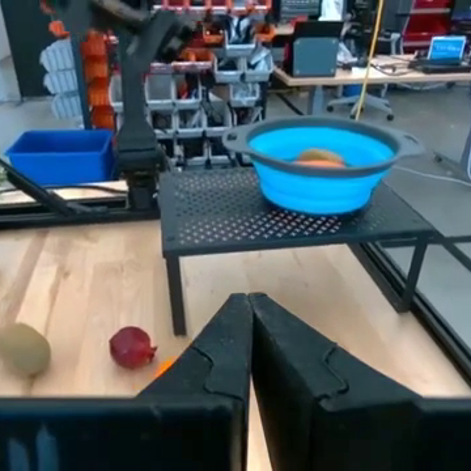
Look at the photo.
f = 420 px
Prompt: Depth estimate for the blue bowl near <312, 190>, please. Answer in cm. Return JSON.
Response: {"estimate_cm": 48.3}

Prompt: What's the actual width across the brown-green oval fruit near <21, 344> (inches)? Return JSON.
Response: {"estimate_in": 2.6}

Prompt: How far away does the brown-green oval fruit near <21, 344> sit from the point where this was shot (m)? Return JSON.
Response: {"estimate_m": 0.475}

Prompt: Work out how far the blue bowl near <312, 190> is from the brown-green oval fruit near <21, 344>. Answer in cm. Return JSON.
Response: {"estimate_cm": 37.3}

